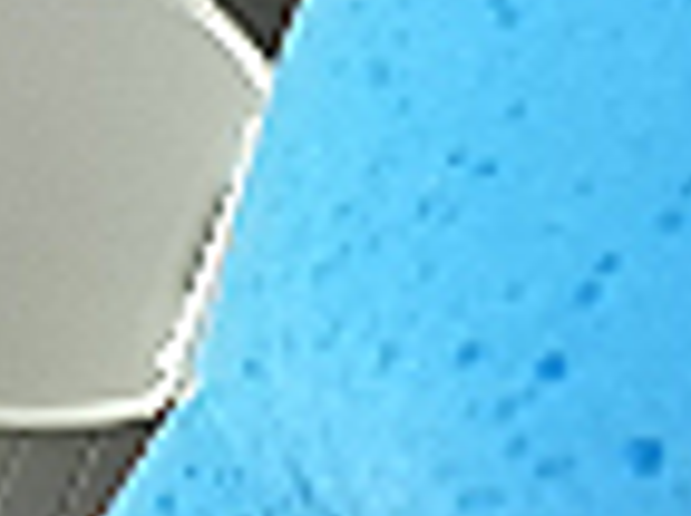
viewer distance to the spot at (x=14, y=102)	603 mm.
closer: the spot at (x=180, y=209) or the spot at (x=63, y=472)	The spot at (x=180, y=209).
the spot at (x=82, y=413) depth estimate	621 mm.
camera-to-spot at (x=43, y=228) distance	616 mm.
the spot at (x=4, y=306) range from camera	606 mm.
